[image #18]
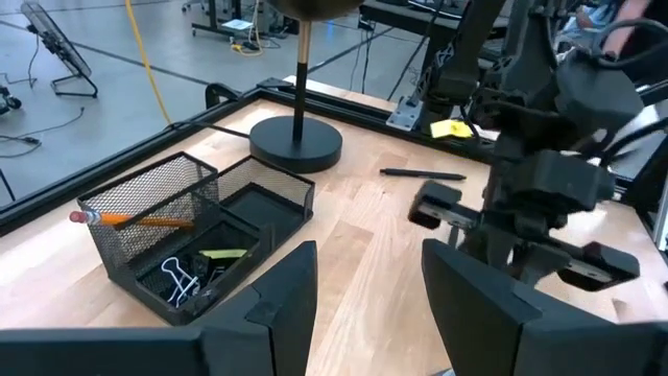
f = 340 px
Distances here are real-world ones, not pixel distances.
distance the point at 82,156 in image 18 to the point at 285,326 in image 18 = 241.5 cm.
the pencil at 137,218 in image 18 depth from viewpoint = 27.8 cm.
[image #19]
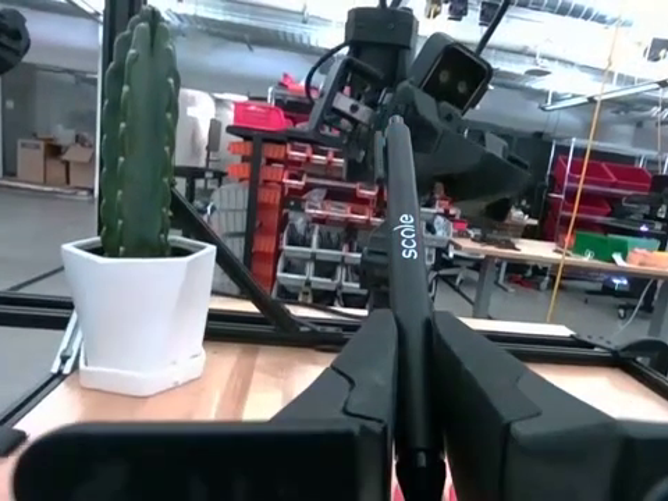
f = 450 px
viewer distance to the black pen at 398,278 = 10.8 cm.
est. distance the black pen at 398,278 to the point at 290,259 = 215.3 cm.
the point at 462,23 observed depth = 437.0 cm.
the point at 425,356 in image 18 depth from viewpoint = 30.4 cm.
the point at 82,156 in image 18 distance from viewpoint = 196.1 cm.
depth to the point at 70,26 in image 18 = 392.6 cm.
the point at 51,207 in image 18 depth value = 38.8 cm.
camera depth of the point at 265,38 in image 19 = 472.0 cm.
